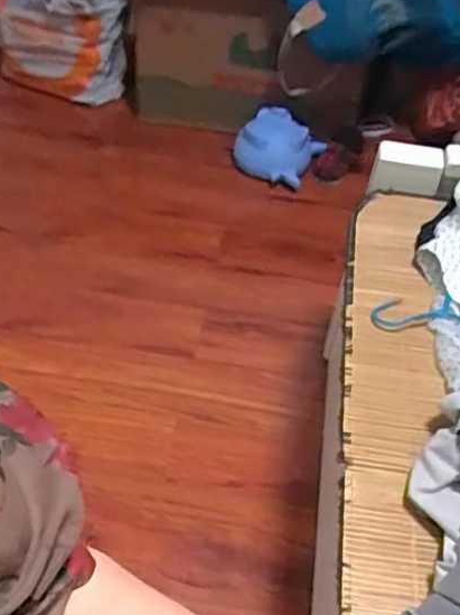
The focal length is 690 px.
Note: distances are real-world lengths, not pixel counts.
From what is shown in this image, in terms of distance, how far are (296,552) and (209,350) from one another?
46.4cm

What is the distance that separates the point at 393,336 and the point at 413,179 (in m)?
0.31

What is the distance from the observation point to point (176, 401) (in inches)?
51.49

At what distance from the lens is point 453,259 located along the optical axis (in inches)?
37.63

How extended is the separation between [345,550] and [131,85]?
6.081 ft

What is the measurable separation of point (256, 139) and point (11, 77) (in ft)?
2.81

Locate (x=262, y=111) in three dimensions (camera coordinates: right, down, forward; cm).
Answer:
(9.0, -54.3, 196.0)

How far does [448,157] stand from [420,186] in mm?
68

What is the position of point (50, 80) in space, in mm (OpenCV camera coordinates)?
(-545, -688, 2136)

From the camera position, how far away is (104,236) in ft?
5.38

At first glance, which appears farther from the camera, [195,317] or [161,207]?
[161,207]

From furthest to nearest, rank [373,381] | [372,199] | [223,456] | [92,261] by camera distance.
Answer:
[92,261] > [223,456] > [372,199] > [373,381]

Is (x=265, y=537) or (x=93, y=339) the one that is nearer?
(x=265, y=537)

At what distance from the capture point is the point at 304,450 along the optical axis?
1231mm

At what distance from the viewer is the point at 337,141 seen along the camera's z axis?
6.413ft

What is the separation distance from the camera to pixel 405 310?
92.3 centimetres

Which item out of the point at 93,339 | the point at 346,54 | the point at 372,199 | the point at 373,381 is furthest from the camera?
the point at 346,54

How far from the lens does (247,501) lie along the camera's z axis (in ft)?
3.84

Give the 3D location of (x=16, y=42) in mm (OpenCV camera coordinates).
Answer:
(-657, -811, 2166)

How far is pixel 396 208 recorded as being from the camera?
1.07m

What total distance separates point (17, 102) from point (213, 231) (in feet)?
3.04

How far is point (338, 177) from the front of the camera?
1.98 m

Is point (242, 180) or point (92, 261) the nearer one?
point (92, 261)
